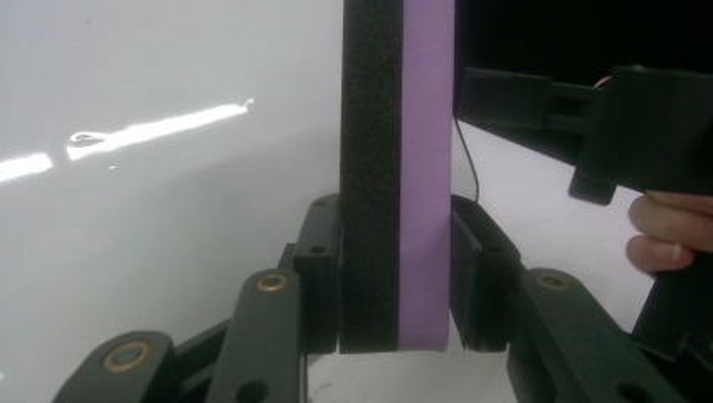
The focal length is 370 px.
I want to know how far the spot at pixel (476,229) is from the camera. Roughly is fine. 8 centimetres
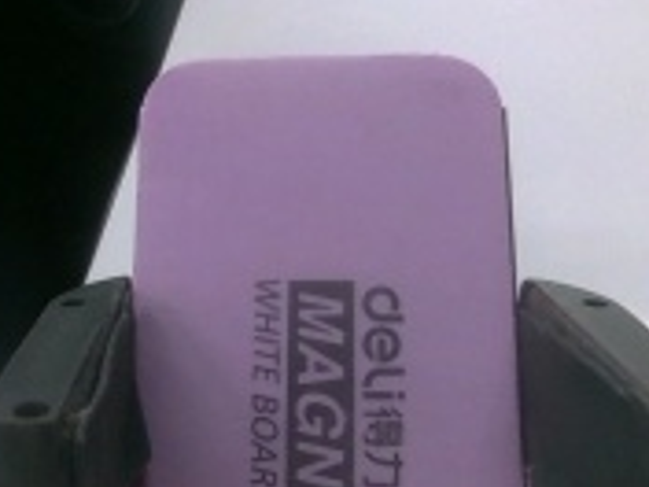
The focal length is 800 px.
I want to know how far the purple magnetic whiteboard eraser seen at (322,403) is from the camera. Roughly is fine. 9 centimetres
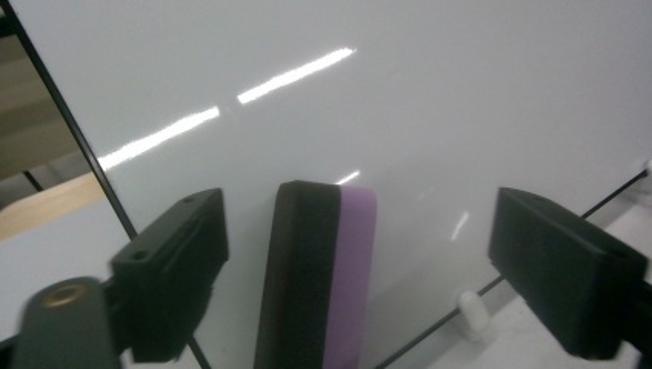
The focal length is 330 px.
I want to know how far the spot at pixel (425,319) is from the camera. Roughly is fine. 17 centimetres
